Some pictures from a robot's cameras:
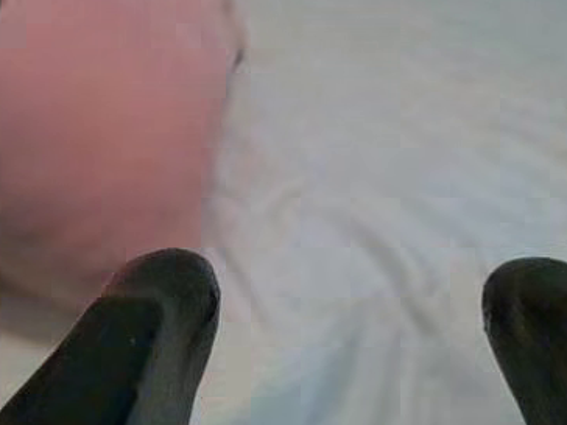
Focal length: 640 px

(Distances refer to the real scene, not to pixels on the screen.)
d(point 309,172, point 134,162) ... 19.9 cm
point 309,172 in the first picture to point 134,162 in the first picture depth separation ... 17.8 cm
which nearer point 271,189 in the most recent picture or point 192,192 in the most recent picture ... point 192,192 in the most recent picture
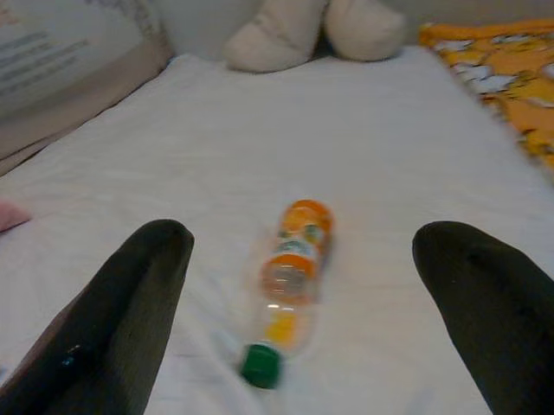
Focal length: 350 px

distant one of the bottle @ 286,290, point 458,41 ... point 458,41
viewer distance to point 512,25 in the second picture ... 92.2 cm
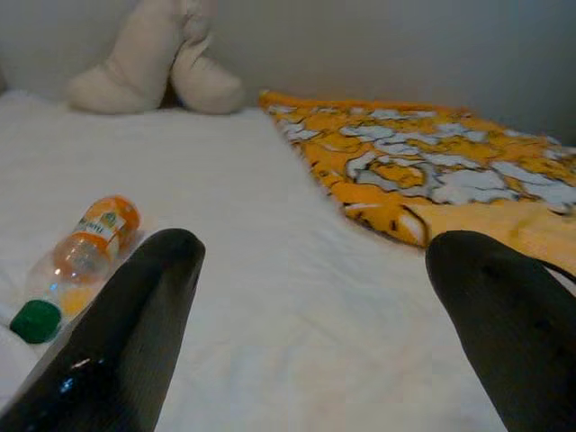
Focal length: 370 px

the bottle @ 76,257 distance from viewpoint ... 35.1 cm
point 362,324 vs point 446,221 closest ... point 362,324
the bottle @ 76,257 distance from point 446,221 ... 40.9 cm
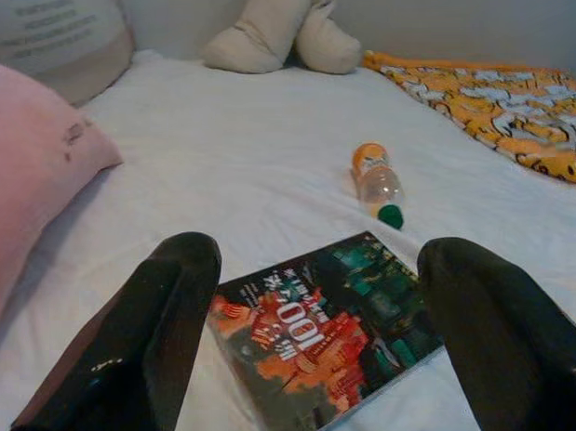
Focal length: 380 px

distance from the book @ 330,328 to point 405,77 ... 102.1 cm
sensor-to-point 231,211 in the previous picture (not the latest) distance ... 51.5 cm
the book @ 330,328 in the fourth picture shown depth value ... 33.5 cm
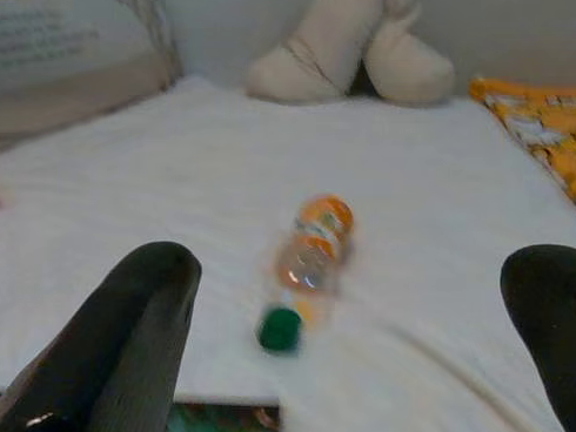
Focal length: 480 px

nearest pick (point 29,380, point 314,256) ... point 29,380
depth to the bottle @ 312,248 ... 40.9 cm
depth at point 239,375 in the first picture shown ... 33.1 cm
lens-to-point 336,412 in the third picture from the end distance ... 25.2 cm
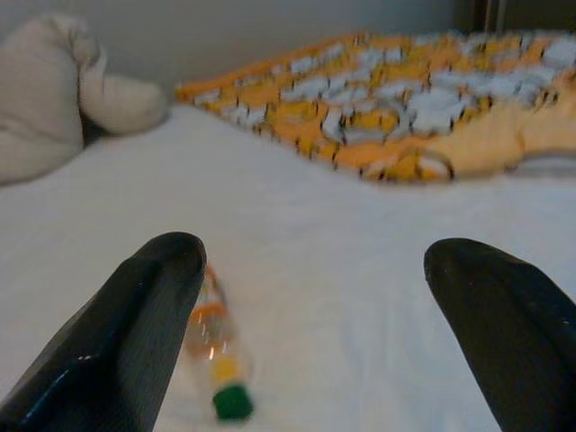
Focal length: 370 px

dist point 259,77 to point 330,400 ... 101.3 cm
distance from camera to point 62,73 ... 86.9 cm
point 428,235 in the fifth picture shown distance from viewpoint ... 50.4 cm
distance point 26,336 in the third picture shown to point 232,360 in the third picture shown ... 15.9 cm
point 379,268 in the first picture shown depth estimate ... 40.2 cm
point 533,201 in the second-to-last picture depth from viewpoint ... 58.2 cm
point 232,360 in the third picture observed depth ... 28.6 cm
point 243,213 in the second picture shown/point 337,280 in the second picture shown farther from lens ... point 243,213 in the second picture shown
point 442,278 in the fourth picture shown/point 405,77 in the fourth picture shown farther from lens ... point 405,77 in the fourth picture shown
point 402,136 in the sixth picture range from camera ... 62.8 cm
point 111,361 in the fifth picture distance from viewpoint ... 6.5 cm
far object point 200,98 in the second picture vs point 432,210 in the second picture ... point 200,98 in the second picture
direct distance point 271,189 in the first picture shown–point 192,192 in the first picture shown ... 12.3 cm
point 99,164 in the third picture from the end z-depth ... 50.7 cm
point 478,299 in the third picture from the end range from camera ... 7.4 cm
